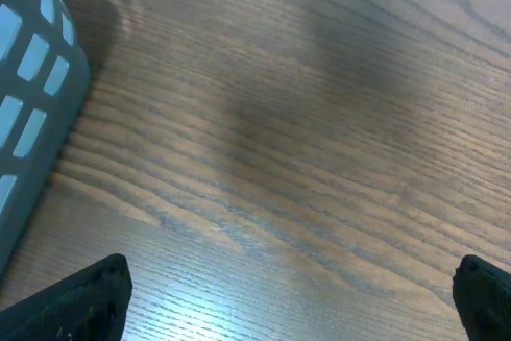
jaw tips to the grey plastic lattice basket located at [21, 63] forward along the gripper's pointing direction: 87 millimeters
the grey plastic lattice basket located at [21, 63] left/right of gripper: left
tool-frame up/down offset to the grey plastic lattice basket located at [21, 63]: up by 42 millimeters
